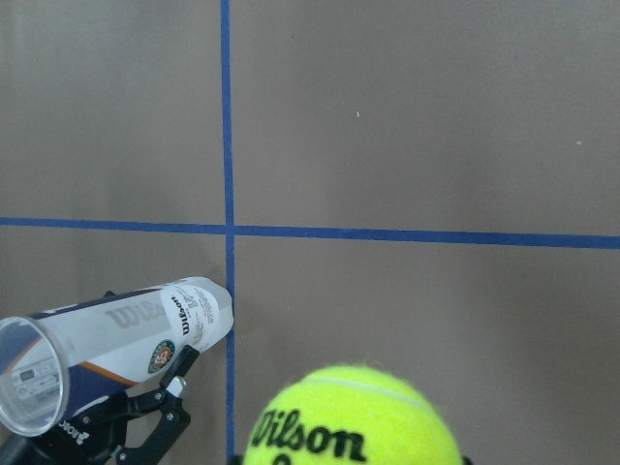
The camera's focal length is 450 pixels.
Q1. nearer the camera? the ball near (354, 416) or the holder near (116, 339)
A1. the ball

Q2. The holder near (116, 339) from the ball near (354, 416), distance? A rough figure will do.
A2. 0.27 m

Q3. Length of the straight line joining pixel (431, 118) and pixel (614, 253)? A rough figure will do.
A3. 0.18 m

